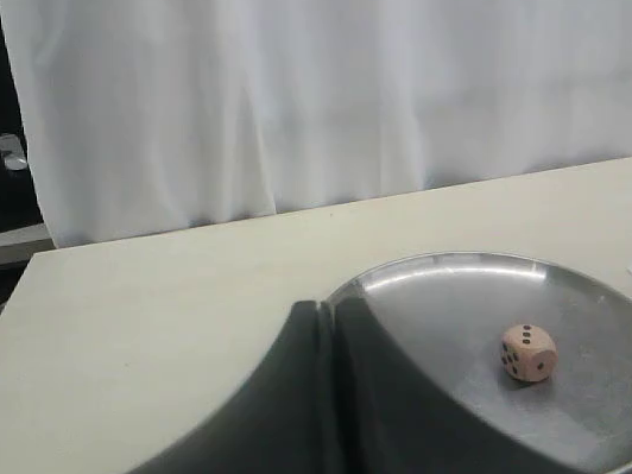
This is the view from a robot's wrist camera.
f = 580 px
[request] Which is nearer to us in this shot, pixel (x=212, y=172) or pixel (x=10, y=36)? Return JSON.
[reply] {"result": "pixel (x=10, y=36)"}
[request] Pixel (x=290, y=393): less than 190 millimetres from camera? Return JSON.
[reply] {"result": true}
[request] What depth does the camera see pixel (x=190, y=4) at? Give it in mm. Return JSON.
[reply] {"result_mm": 574}
[request] From pixel (x=143, y=134), how far is pixel (x=237, y=264)? Give it in mm. Return JSON.
[reply] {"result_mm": 176}
[request] How far does pixel (x=336, y=61) lie from the point of view of this shot? Give it in mm. Return JSON.
[reply] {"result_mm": 635}
[request] How distant is pixel (x=190, y=4) from pixel (x=212, y=172)? Give it in mm. Return JSON.
[reply] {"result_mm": 181}
[request] Where along the depth axis is pixel (x=237, y=264), counting from the camera? Give it in mm. Return JSON.
[reply] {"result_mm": 602}
